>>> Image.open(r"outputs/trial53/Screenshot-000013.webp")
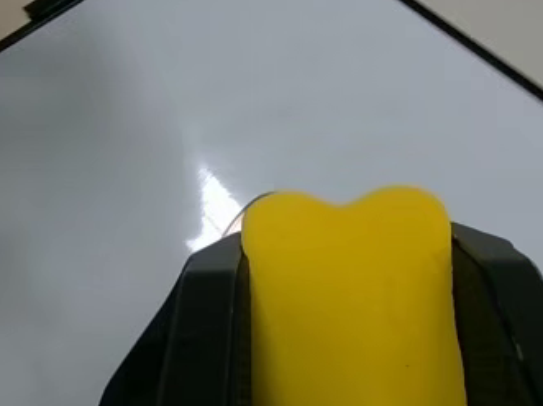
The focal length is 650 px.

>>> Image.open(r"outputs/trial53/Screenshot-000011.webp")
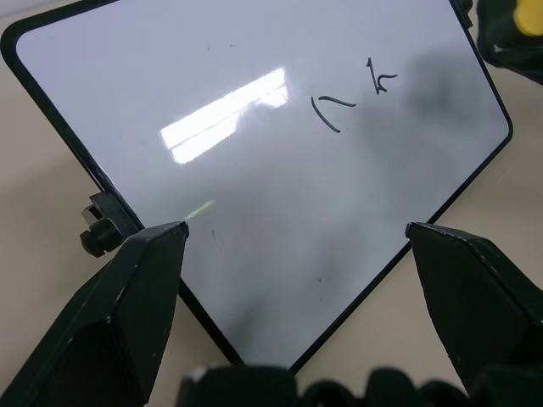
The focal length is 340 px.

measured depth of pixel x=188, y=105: 147 mm.
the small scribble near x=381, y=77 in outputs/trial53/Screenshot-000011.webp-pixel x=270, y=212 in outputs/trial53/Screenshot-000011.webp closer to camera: Pixel x=270, y=212 in outputs/trial53/Screenshot-000011.webp.
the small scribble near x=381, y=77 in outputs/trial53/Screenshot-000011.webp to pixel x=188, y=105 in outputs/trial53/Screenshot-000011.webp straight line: 119 mm.
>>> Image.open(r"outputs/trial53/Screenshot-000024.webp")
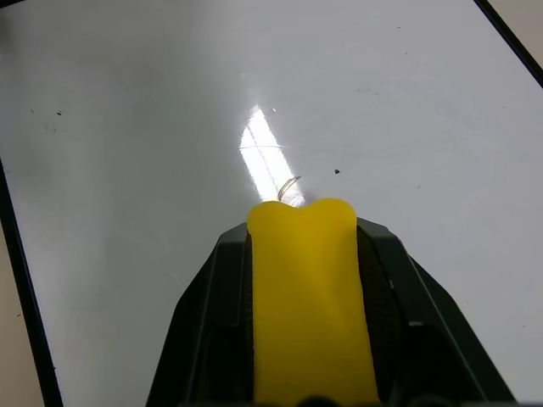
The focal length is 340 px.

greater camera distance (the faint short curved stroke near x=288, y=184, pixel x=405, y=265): The faint short curved stroke near x=288, y=184.
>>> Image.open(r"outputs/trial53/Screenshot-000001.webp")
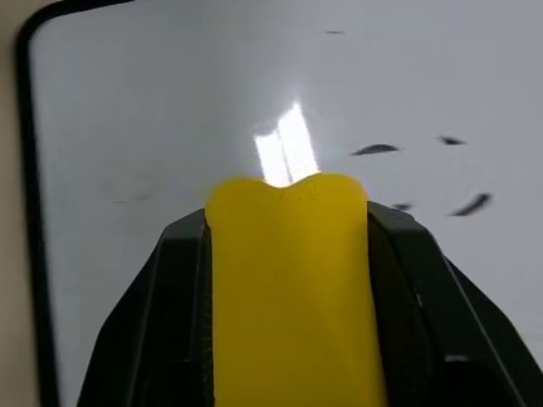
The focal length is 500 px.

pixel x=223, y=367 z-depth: 77 mm.
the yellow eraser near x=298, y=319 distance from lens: 80 mm.
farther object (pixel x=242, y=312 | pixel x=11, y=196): Pixel x=11, y=196.
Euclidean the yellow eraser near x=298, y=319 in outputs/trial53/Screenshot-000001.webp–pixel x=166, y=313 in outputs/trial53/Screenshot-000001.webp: 23 mm.
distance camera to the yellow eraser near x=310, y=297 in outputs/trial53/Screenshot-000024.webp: 76 mm.
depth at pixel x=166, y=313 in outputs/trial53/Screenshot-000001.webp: 67 mm.
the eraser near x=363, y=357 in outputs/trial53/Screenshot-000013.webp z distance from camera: 84 mm.
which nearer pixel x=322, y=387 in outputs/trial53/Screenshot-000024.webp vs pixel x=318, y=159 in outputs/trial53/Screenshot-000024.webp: Pixel x=322, y=387 in outputs/trial53/Screenshot-000024.webp.
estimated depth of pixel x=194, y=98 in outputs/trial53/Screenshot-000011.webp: 149 mm.
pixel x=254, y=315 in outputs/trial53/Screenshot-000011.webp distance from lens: 152 mm.
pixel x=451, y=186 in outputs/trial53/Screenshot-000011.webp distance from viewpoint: 225 mm.
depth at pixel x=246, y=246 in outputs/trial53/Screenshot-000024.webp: 80 mm.
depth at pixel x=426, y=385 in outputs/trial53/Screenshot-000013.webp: 82 mm.
